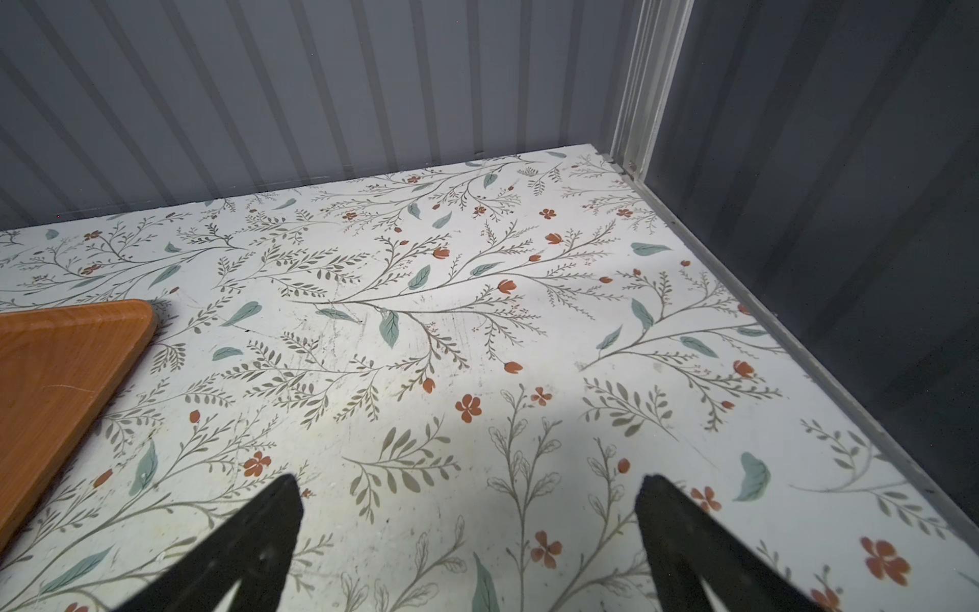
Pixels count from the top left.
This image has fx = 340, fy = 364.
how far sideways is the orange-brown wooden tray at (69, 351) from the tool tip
12.0 in to the left, roughly.
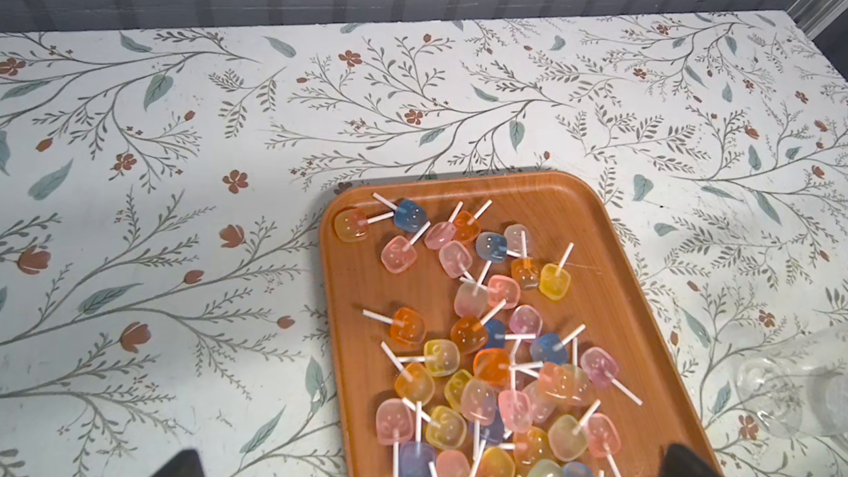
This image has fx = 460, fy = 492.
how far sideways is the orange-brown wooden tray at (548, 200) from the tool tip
3.8 in to the right, roughly.
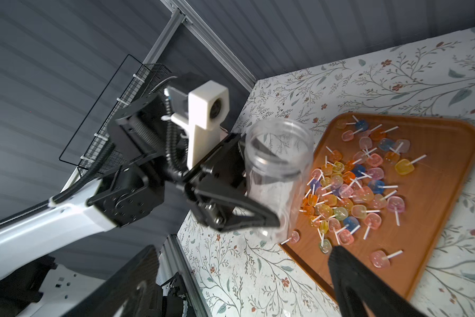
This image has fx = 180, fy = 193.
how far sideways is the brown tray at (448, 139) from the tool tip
11.5 in to the right, roughly.
